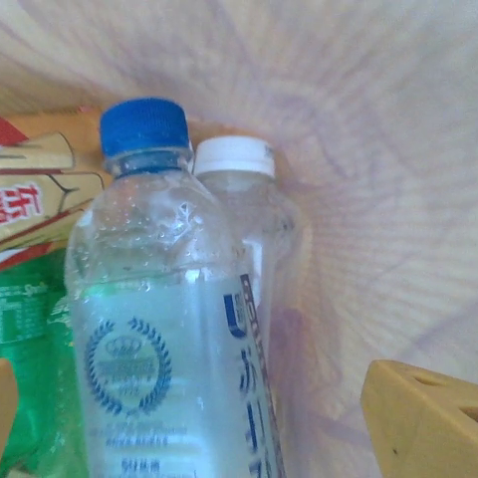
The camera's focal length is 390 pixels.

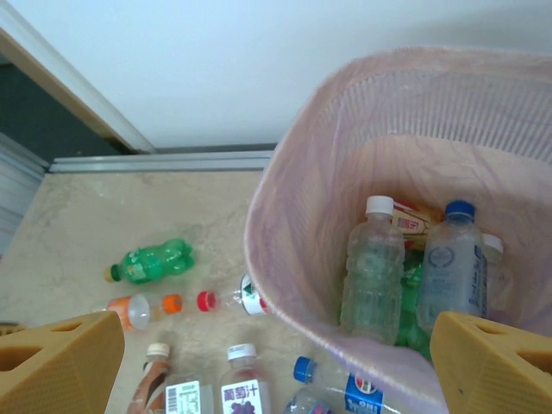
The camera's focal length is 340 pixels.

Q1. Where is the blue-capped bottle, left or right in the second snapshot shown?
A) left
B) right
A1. B

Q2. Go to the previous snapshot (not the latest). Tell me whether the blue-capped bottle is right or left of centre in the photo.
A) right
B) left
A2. B

